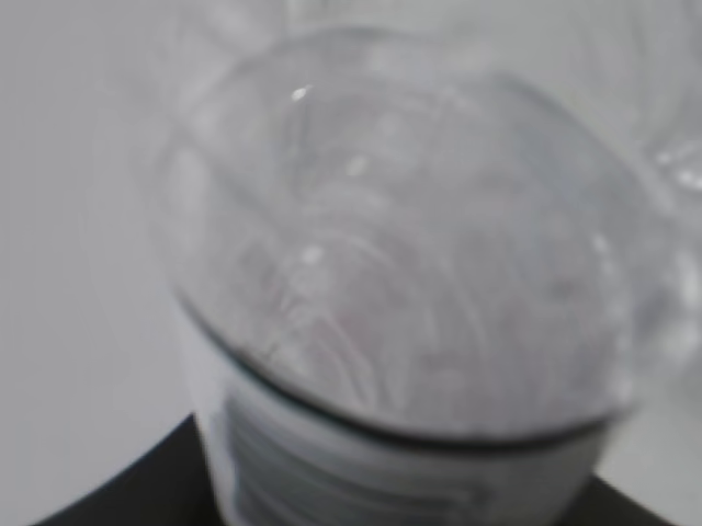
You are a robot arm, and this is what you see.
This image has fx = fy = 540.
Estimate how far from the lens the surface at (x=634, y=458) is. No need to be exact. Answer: about 0.28 meters
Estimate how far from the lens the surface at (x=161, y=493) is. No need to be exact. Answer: about 0.07 meters
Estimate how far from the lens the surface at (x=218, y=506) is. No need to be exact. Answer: about 0.07 meters
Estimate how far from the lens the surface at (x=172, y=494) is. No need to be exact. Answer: about 0.07 meters
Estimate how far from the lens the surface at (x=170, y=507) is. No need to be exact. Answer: about 0.07 meters
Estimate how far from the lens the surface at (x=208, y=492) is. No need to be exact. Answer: about 0.07 meters
